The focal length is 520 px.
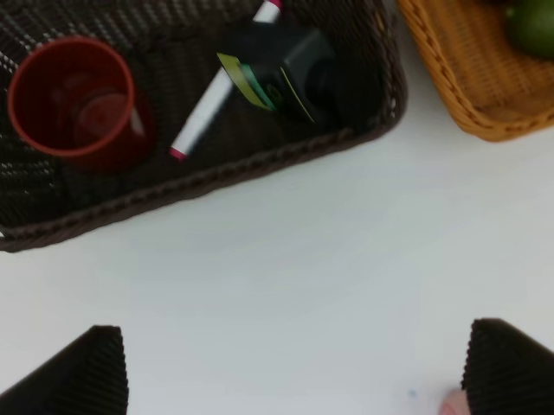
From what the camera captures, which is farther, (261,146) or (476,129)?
(261,146)

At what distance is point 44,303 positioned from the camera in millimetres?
436

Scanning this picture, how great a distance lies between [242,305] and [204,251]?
2.15 inches

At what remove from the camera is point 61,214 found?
1.335ft

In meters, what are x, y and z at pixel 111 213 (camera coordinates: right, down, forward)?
(-0.108, 0.006, 0.349)

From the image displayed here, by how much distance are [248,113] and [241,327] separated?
175 mm

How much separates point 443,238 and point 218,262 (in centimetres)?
18.3

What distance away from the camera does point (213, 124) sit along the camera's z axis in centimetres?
43.4

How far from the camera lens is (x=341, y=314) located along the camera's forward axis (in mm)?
420

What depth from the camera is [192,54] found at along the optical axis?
454 mm

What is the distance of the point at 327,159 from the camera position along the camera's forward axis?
1.448 ft

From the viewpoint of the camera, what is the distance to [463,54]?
0.43 m

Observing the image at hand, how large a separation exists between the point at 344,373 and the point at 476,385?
1.044 ft

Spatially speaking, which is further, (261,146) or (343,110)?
(261,146)

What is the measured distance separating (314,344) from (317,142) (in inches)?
6.63

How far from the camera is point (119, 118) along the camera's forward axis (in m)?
0.42

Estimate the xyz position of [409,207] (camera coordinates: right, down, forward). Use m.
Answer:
(0.109, 0.002, 0.430)

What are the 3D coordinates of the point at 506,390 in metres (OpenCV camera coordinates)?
(0.042, 0.034, 0.096)

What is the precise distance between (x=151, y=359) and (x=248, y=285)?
0.314ft

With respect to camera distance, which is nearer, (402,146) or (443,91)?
(443,91)

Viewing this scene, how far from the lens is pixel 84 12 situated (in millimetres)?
402
